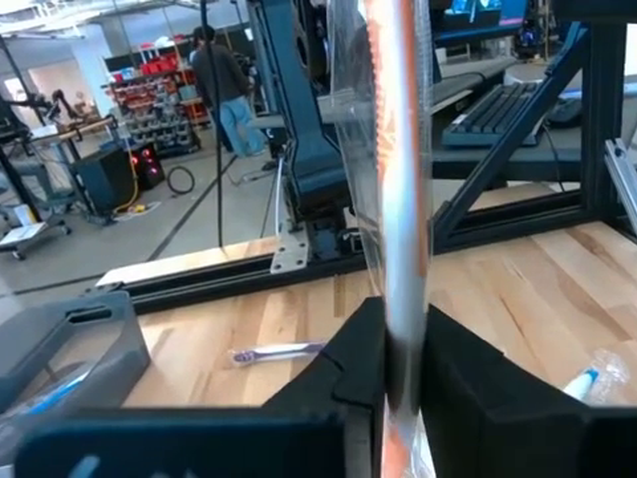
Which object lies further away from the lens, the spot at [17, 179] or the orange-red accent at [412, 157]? Between the spot at [17, 179] and the orange-red accent at [412, 157], the object deeper in the scene is the spot at [17, 179].
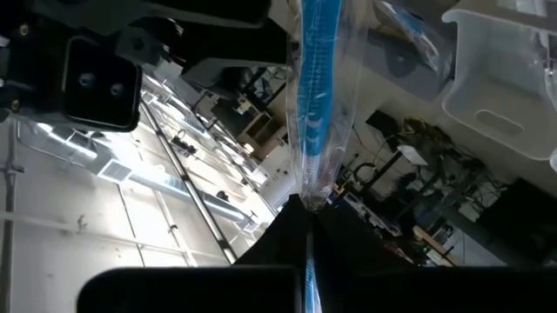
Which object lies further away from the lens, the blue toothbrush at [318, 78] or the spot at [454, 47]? Between the blue toothbrush at [318, 78] and the spot at [454, 47], the object deeper in the scene is the spot at [454, 47].
